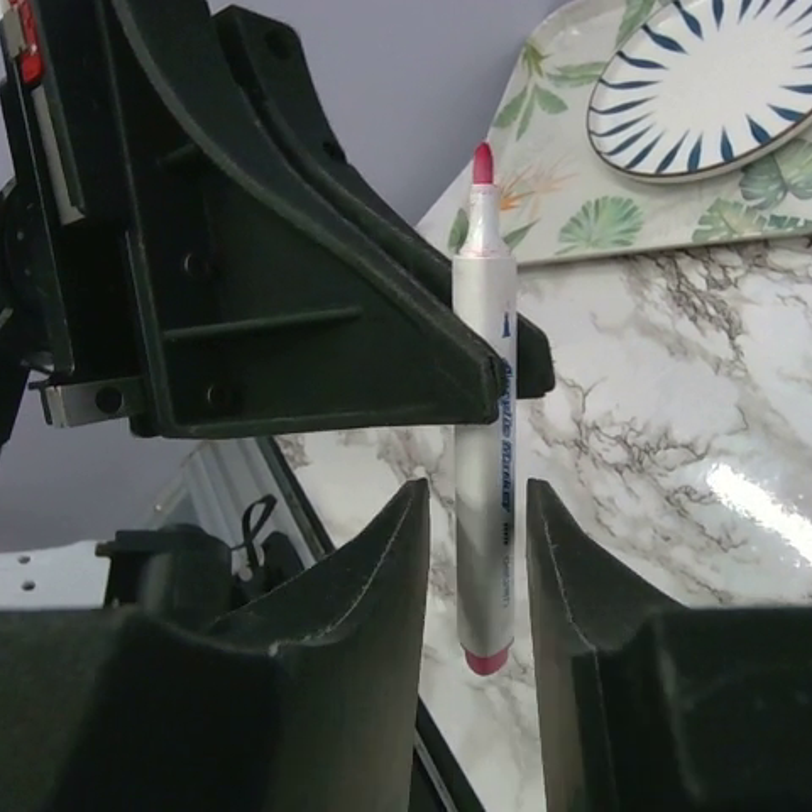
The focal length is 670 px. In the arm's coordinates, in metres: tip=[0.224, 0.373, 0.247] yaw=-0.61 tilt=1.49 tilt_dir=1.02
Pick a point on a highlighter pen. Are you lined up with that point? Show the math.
Highlighter pen: at (484, 266)
Where the gripper would land, going straight down: (478, 497)
Offset right in the picture ≈ 0.028 m
Offset up in the picture ≈ 0.024 m
Picture right, in the arm's axes = (cos(yaw), sin(yaw)) = (cos(-0.61), sin(-0.61)) = (0.820, -0.573)
Picture up, in the arm's axes = (-sin(yaw), cos(yaw)) = (0.573, 0.820)
Move = offset right × picture right + offset up × picture up = 0.028 × (0.820, -0.573) + 0.024 × (0.573, 0.820) = (0.037, 0.004) m
Goal = tip + move = (0.224, 0.373) + (0.037, 0.004) = (0.261, 0.377) m
Distance to move = √(0.037² + 0.004²) = 0.037 m
Lined up (within 0.02 m)? 0.037 ≥ 0.02, so no
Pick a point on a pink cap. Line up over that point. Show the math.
Pink cap: at (484, 667)
Where the gripper would land, going straight down: (478, 497)
Offset right in the picture ≈ -0.009 m
Offset up in the picture ≈ -0.032 m
Picture right, in the arm's axes = (cos(yaw), sin(yaw)) = (cos(-0.61), sin(-0.61)) = (0.820, -0.573)
Picture up, in the arm's axes = (-sin(yaw), cos(yaw)) = (0.573, 0.820)
Move = offset right × picture right + offset up × picture up = -0.009 × (0.820, -0.573) + (-0.032) × (0.573, 0.820) = (-0.026, -0.021) m
Goal = tip + move = (0.224, 0.373) + (-0.026, -0.021) = (0.198, 0.352) m
Distance to move = √((-0.026)² + (-0.021)²) = 0.033 m
Already lined up (within 0.02 m)? 0.033 ≥ 0.02, so no
